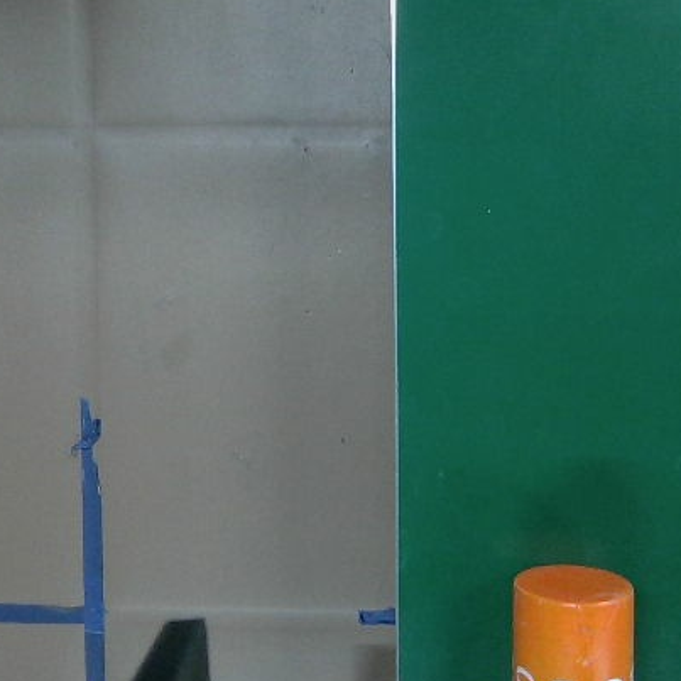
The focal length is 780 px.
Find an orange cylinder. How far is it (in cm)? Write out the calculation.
Pixel: (572, 609)
Edge pixels: (514, 660), (632, 660)
Size in pixels = 632 - 514 = 118 px
Real size ~ 4.4 cm
Depth = focal length * real size / size in pixels = 780 * 4.4 / 118 = 29.1 cm
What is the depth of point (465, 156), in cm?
31.2
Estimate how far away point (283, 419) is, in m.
0.40
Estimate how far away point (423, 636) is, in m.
0.32
